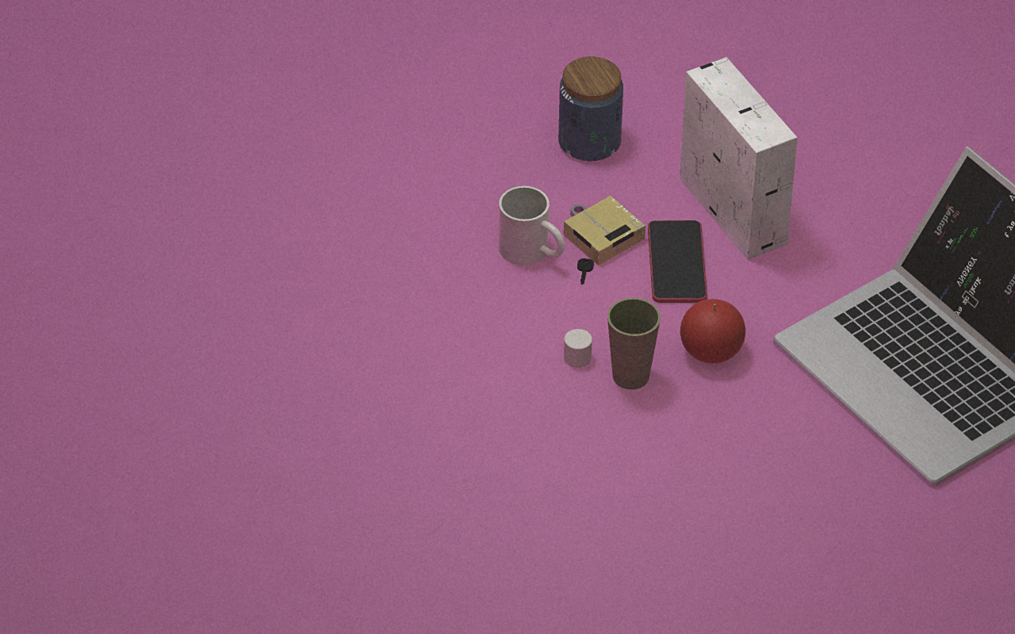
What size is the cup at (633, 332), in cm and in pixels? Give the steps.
Real span: about 11.6 cm
Opposite edges: (633, 298), (633, 388)
Apparent span = 388 - 298 = 90 px
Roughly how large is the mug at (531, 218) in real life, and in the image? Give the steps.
Real span: about 9.9 cm
Opposite edges: (531, 187), (531, 263)
Apparent span = 263 - 187 = 76 px
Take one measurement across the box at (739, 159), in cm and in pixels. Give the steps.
Real span: about 21.2 cm
Opposite edges: (685, 94), (789, 218)
Apparent span = sqrt((789 - 685)^2 + (218 - 94)^2) = 162 px
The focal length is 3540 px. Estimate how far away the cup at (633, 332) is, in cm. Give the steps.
Depth = focal length * real span / apparent span = 3540 * 11.6 / 90 = 456.3 cm
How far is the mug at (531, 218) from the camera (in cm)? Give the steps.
Depth = focal length * real span / apparent span = 3540 * 9.9 / 76 = 461.1 cm
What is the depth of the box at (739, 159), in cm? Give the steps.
Depth = focal length * real span / apparent span = 3540 * 21.2 / 162 = 463.3 cm
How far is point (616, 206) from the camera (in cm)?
465.8
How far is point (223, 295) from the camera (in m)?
4.574
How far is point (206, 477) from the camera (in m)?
4.356
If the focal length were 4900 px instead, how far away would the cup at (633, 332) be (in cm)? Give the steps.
Depth = focal length * real span / apparent span = 4900 * 11.6 / 90 = 631.6 cm
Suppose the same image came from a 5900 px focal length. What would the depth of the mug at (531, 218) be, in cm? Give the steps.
Depth = focal length * real span / apparent span = 5900 * 9.9 / 76 = 768.6 cm
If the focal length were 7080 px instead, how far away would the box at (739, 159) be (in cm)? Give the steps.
Depth = focal length * real span / apparent span = 7080 * 21.2 / 162 = 926.5 cm
